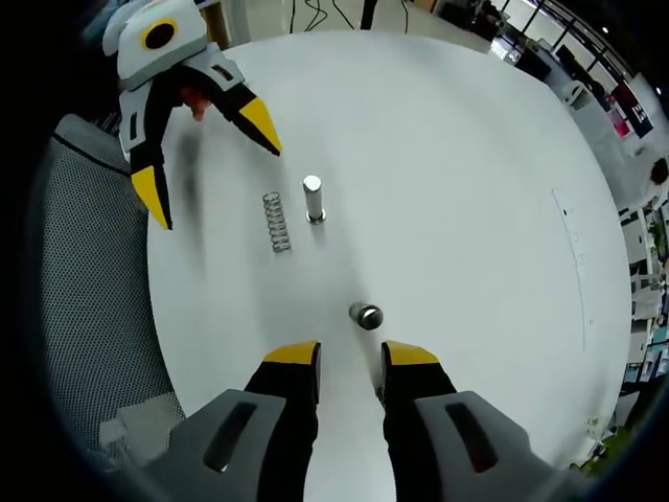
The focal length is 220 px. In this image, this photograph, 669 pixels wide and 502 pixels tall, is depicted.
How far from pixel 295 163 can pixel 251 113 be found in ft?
0.25

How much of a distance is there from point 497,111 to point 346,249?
38.2cm

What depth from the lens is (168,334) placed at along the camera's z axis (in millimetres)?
153

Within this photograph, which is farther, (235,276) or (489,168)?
(489,168)

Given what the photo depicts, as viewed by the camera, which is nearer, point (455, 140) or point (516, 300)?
point (516, 300)

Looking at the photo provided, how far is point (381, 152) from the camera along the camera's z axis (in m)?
0.21

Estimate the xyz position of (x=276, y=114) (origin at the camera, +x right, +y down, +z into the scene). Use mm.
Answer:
(-78, -159, 219)

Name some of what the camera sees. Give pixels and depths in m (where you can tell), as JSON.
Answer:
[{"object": "loose spring", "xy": [277, 220], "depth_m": 0.186}, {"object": "grey mesh chair", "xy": [95, 315]}]

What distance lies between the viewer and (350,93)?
0.778 ft

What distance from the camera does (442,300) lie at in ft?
0.59

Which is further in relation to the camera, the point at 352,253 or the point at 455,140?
the point at 455,140

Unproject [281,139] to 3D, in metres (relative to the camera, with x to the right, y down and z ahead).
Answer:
(-0.065, -0.116, 0.210)

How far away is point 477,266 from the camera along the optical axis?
192 millimetres

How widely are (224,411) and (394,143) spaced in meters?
0.26

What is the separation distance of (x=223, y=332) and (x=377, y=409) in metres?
0.15

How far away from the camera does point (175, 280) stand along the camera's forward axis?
0.17m

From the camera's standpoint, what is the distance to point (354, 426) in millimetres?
148

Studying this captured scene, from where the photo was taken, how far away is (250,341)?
161 mm
